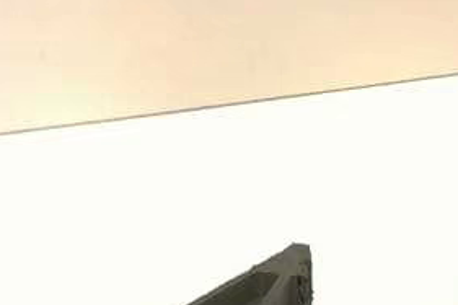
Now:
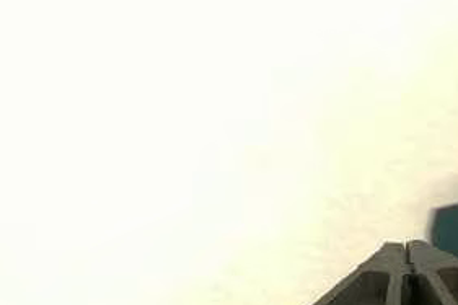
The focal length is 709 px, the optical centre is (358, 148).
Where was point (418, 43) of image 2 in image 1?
out of view
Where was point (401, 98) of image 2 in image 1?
out of view
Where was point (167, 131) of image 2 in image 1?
[386, 282]
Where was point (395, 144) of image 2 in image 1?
out of view
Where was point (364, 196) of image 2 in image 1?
out of view
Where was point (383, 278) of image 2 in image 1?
on the gripper
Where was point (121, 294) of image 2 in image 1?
out of view
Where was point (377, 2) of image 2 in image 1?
out of view
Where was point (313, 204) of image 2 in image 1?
out of view
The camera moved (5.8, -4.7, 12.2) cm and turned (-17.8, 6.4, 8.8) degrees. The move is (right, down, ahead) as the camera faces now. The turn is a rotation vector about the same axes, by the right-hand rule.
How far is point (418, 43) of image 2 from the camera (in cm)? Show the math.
Same point in image 1: out of view, so can't triangulate
Depth ≈ 34.7 cm
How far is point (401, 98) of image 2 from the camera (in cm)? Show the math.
Same point in image 1: out of view, so can't triangulate
Depth ≈ 33.5 cm
